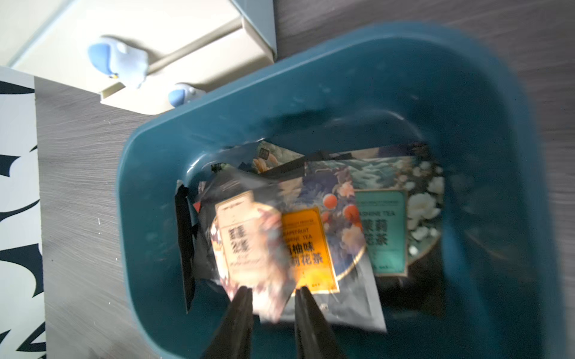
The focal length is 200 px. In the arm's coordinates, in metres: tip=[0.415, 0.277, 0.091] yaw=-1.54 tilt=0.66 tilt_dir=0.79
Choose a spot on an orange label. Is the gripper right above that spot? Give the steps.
Orange label: at (304, 236)
Where the gripper would land: (302, 272)
Gap right in the image ~ 0.001 m
Gap up in the image ~ 0.020 m
Image right, in the arm's axes = (cos(yaw), sin(yaw)) = (cos(-1.54), sin(-1.54)) = (0.031, -1.000)
Image up, in the arm's axes = (-sin(yaw), cos(yaw)) = (1.000, 0.031)
Move = gap right * image right + gap up * image up = 0.001 * (0.031, -1.000) + 0.020 * (1.000, 0.031) = (0.020, 0.000) m
Goal = tip + move = (0.415, 0.277) + (0.020, 0.000) = (0.435, 0.277) m
Length of the move = sqrt(0.020**2 + 0.000**2) = 0.02000 m
Lined up (within 0.02 m)? 0.02000 >= 0.02, so no
